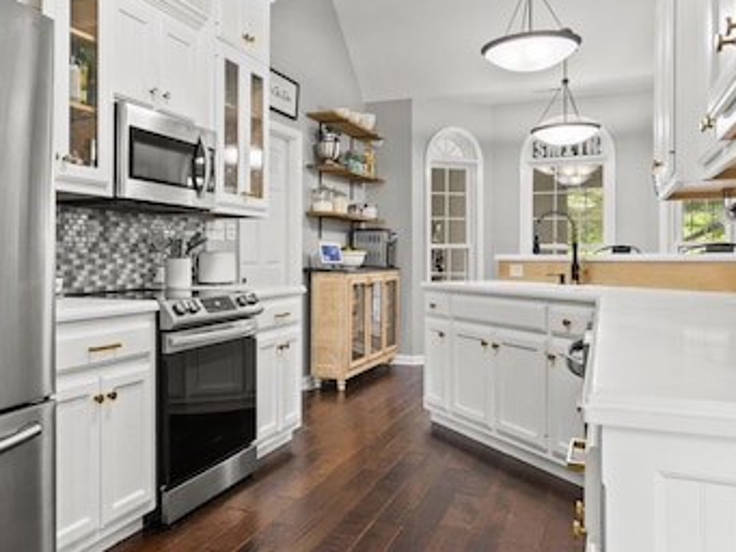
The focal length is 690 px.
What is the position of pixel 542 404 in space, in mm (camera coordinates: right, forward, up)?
(810, 3432, -608)

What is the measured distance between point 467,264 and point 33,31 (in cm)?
625

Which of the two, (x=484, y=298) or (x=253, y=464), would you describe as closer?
(x=253, y=464)

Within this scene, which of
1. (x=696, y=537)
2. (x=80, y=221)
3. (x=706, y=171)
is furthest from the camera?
(x=80, y=221)

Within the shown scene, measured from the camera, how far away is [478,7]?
6.36 m

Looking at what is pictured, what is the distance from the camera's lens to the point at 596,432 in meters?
1.16

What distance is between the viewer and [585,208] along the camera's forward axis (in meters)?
7.62

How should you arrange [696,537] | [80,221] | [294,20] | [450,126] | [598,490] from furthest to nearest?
[450,126], [294,20], [80,221], [598,490], [696,537]

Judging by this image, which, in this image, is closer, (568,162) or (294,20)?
(294,20)

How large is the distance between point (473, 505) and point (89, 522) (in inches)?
63.5

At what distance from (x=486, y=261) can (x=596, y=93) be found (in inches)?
80.4

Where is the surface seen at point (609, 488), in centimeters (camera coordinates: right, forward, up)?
(32, 99, -29)

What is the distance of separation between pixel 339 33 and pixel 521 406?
4.43m

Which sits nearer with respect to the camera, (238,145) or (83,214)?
(83,214)

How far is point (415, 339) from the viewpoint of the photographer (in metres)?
7.03

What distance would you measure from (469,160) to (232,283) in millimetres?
4501

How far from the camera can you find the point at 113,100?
9.10 ft

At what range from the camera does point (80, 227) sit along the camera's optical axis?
3.02m

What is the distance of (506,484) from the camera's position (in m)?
3.34

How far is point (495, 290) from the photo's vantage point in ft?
12.3

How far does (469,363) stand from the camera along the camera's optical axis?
400 cm

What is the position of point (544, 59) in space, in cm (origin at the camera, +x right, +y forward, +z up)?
(101, 414, 127)

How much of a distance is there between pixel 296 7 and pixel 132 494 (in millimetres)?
4450
